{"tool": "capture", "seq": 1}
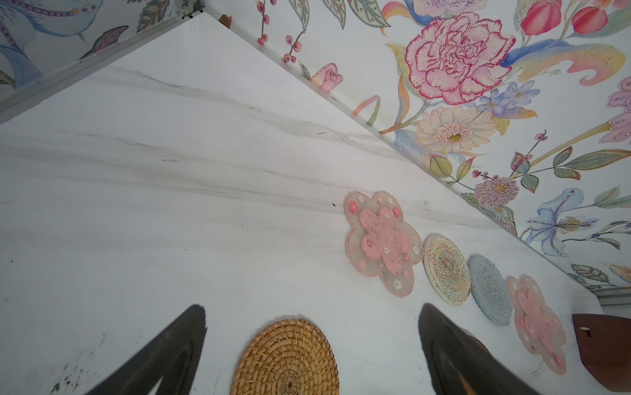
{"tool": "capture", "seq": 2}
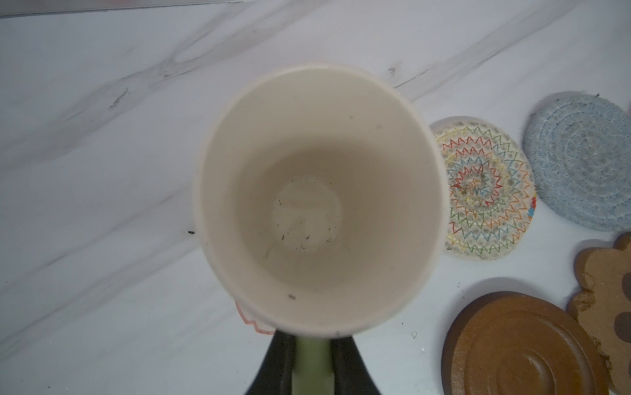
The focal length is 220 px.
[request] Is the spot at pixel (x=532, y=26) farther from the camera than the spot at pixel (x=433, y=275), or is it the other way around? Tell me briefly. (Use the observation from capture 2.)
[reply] The spot at pixel (x=532, y=26) is the more distant one.
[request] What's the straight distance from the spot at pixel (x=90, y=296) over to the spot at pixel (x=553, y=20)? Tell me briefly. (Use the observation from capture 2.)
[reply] About 17.8 inches.
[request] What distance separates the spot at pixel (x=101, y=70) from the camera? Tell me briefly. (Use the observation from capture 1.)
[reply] I'd say 10.2 inches.
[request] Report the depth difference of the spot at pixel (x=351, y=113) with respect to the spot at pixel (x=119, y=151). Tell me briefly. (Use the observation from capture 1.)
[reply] It's 9.3 inches farther away.
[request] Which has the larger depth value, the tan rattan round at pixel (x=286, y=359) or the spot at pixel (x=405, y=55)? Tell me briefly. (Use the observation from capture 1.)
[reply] I'd go with the spot at pixel (x=405, y=55).
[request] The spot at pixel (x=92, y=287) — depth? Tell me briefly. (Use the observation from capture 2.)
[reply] It's roughly 6.5 inches from the lens.
